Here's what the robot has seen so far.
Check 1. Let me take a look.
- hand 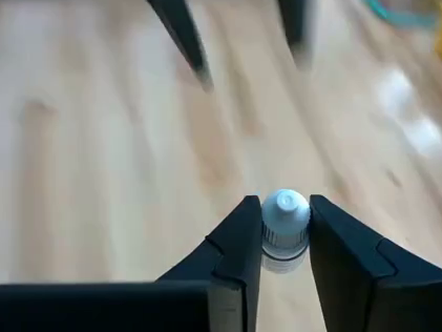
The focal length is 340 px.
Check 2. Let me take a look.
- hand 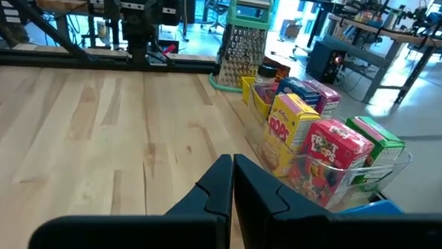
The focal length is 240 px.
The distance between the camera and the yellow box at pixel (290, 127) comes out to thirty-seven centimetres.
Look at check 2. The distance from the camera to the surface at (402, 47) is two hundred seventy-eight centimetres.
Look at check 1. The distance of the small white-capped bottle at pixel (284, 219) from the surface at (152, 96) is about thirty-five centimetres.
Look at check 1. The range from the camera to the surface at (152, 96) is forty-two centimetres.
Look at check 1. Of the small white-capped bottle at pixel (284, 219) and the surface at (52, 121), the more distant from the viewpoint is the surface at (52, 121).
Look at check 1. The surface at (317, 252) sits nine centimetres from the camera.
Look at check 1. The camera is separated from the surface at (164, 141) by thirty-eight centimetres.
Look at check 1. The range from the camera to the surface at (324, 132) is forty centimetres.
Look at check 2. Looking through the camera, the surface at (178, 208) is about six centimetres away.
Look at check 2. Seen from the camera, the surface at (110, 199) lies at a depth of thirty-three centimetres.
